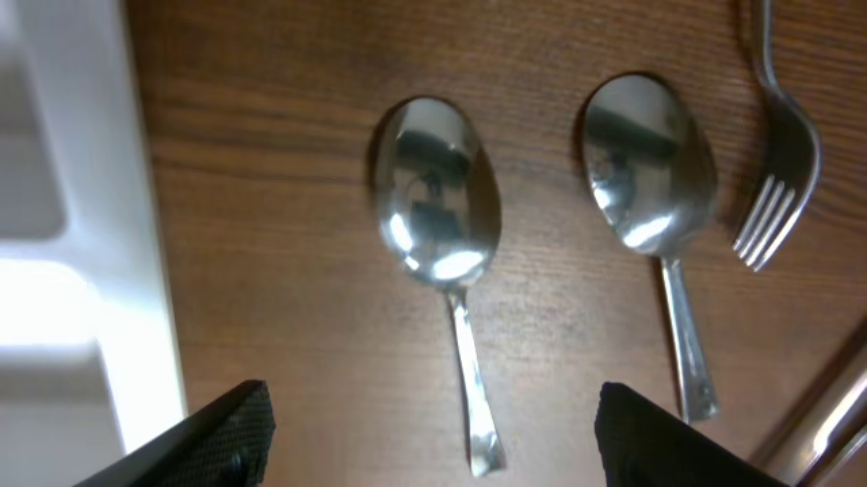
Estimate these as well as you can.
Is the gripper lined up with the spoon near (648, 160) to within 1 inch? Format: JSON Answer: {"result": false}
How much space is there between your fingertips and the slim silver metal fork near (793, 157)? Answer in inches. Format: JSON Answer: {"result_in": 6.9}
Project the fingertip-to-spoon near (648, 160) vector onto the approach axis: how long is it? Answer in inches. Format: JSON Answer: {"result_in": 3.5}
